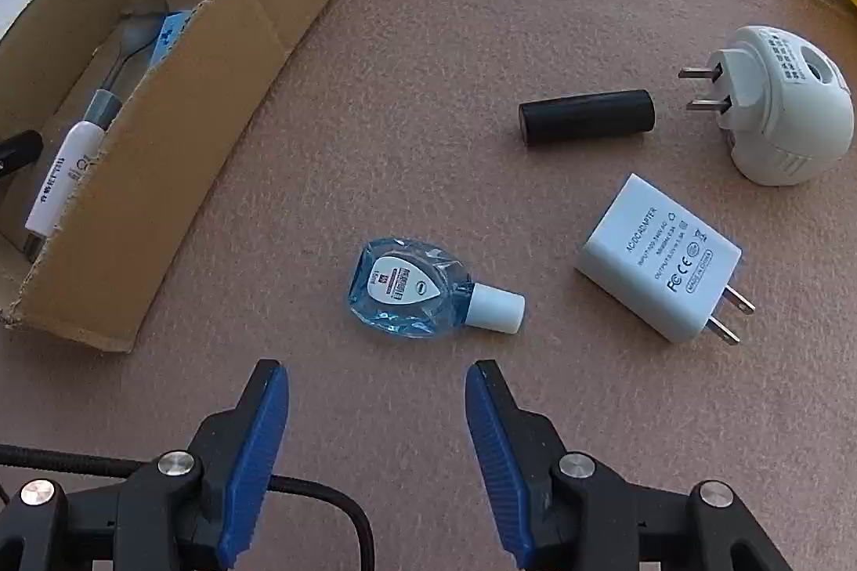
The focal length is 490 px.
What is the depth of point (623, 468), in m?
0.130
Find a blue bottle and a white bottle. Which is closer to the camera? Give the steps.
Blue bottle: at (410, 288), depth ≈ 15.0 cm
White bottle: at (74, 157), depth ≈ 17.7 cm
Comparison: 15.0 < 17.7
Answer: blue bottle
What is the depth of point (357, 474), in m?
0.150
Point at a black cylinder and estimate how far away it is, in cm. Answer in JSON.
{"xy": [605, 114], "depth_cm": 15.9}
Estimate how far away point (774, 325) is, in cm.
13.1
